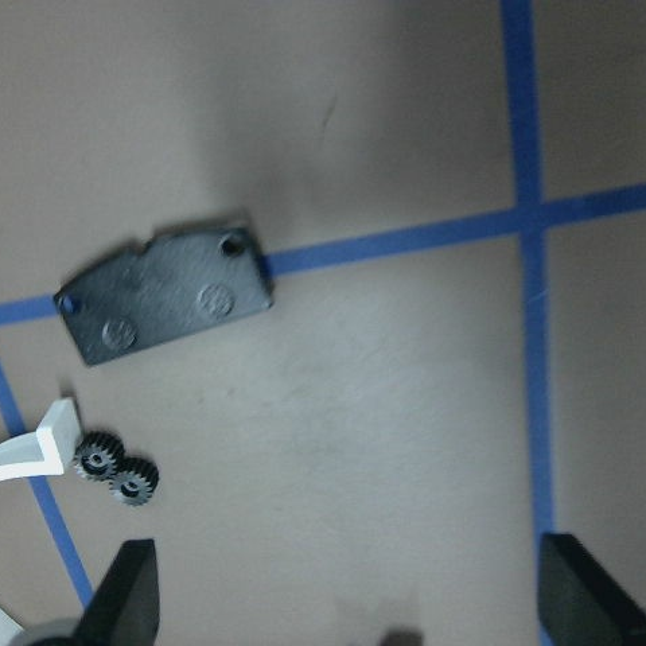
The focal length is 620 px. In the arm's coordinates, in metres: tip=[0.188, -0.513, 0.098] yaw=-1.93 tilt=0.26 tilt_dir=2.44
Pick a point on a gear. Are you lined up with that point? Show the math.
Gear: pixel (98, 456)
Going straight down, the gripper lands at: (349, 361)
Offset right in the image: about -0.118 m
Offset up in the image: about -0.050 m
Image right, in the arm's axes = (cos(yaw), sin(yaw)) = (cos(-1.93), sin(-1.93)) = (-0.352, -0.936)
Image up, in the arm's axes = (-sin(yaw), cos(yaw)) = (0.936, -0.352)
Move = offset right * image right + offset up * image up = -0.118 * (-0.352, -0.936) + (-0.050) * (0.936, -0.352) = (-0.005, 0.128) m
Goal = tip + move = (0.188, -0.513) + (-0.005, 0.128) = (0.183, -0.385) m
Length of the move = sqrt((-0.005)^2 + 0.128^2) = 0.128 m
Lined up (within 0.02 m)? 0.128 >= 0.02, so no
